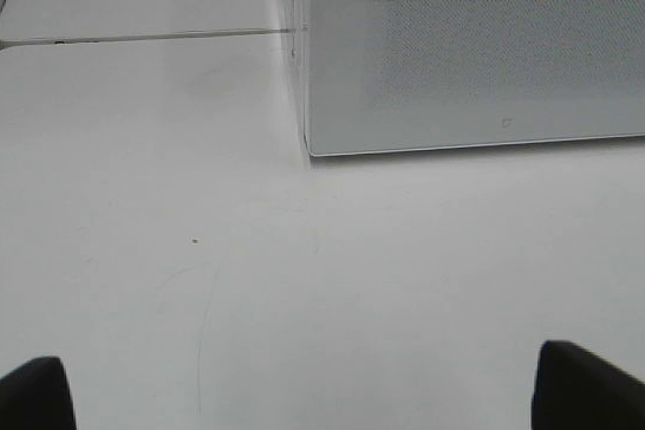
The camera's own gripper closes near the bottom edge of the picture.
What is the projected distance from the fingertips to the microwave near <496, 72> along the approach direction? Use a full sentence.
Only counting the approach direction, the microwave near <496, 72> is forward of the fingertip plane by 40.7 cm.
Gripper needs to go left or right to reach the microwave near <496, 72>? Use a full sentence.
In the photo, the microwave near <496, 72> is found to the right of the gripper.
